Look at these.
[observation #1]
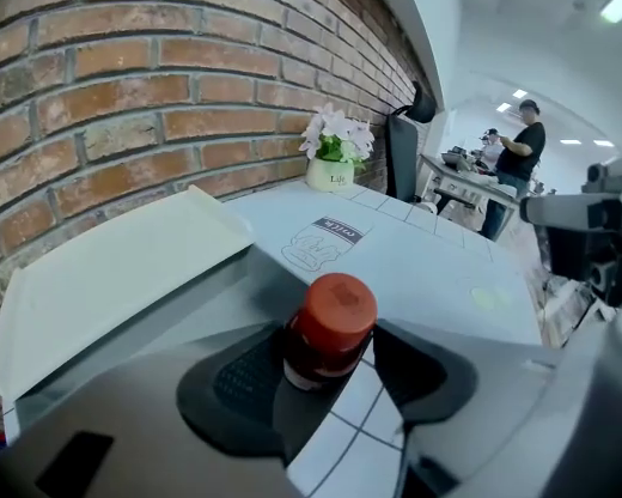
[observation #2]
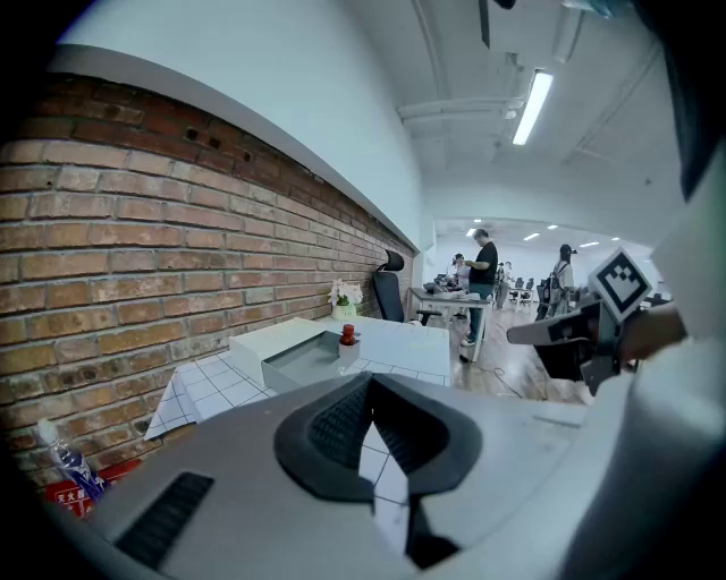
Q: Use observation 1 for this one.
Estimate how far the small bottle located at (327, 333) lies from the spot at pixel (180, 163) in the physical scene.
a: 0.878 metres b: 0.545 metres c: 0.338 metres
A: c
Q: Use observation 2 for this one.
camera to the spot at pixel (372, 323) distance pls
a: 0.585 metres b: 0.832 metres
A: b
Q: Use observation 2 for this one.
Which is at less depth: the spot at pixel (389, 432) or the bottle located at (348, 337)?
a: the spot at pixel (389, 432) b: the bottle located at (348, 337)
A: a
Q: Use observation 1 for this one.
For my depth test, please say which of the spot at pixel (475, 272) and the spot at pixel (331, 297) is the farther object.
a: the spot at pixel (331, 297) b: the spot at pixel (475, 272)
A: b
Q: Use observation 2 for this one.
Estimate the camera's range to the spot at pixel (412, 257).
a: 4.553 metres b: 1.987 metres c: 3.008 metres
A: c
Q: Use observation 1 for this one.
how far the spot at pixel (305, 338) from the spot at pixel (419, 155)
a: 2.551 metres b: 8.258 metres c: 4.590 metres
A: a
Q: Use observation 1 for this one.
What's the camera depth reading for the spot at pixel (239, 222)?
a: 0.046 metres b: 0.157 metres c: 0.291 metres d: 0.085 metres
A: b
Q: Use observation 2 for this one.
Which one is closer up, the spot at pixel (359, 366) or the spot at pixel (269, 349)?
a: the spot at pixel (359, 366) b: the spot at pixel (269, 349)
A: b
